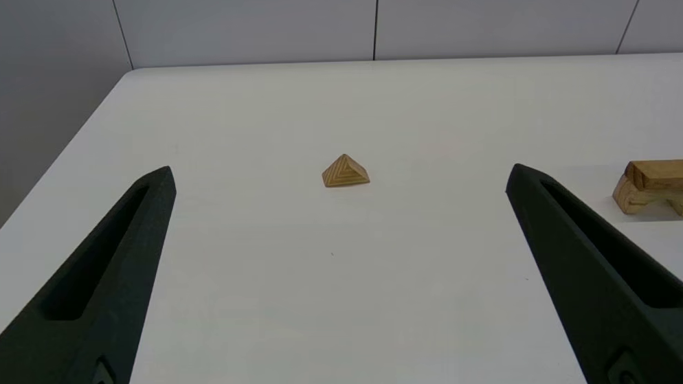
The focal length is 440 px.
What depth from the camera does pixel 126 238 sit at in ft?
0.290

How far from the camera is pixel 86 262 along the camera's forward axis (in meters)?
0.083

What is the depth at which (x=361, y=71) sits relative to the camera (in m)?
0.686

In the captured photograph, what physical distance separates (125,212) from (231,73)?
24.71 inches

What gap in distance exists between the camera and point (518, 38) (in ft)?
2.374

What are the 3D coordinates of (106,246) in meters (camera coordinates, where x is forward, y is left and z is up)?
(0.089, 0.049, -0.011)

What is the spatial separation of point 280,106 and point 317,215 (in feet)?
0.751

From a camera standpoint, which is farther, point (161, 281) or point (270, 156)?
point (270, 156)

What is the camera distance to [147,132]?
1.788ft

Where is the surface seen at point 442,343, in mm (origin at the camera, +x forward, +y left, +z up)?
(324, -72, -110)

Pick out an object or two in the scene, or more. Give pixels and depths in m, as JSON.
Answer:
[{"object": "pale tan arched wooden block", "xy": [649, 196], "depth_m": 0.421}, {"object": "small tan wooden wedge", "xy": [345, 171], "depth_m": 0.464}, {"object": "darker brown flat wooden slab", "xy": [670, 174], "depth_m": 0.411}]

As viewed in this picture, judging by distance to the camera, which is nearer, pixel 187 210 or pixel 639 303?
pixel 639 303

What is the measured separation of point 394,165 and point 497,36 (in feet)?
1.189

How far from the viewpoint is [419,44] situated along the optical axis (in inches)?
28.29

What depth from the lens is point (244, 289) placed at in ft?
1.176

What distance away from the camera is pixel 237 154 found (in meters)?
0.510

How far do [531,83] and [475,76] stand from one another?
0.079 metres

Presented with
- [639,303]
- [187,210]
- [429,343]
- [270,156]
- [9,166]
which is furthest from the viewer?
[9,166]
